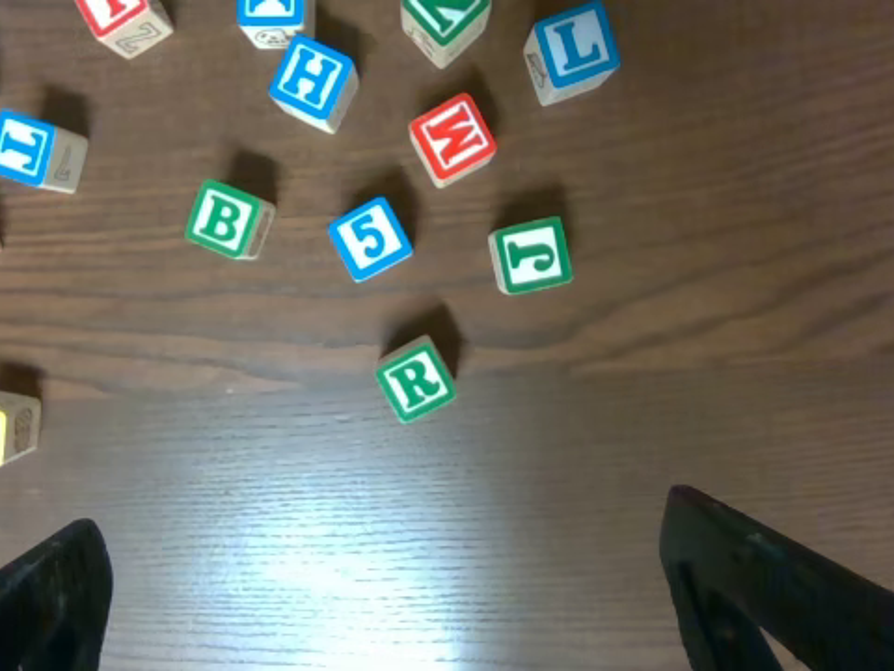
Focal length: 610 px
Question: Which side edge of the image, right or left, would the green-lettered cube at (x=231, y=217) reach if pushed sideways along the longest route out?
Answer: Right

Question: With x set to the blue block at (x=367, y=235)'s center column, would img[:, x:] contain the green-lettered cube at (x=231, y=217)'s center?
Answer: No

